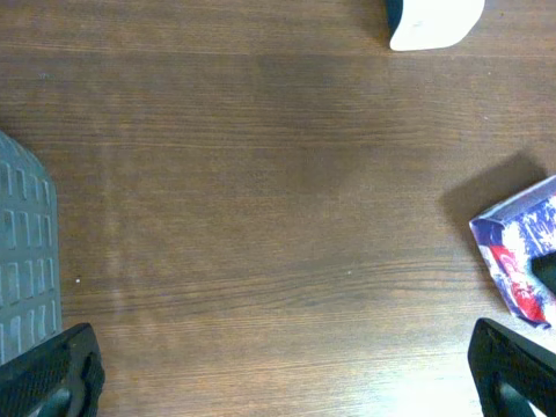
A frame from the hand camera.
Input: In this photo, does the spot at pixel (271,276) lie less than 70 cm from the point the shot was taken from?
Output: Yes
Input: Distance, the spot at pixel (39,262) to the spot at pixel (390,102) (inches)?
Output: Around 15 in
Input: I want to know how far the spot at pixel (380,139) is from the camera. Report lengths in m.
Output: Around 0.42 m
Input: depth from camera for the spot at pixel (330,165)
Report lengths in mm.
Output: Around 411 mm
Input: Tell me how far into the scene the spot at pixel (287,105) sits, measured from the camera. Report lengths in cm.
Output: Around 41 cm
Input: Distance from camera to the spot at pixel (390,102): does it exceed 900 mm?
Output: No
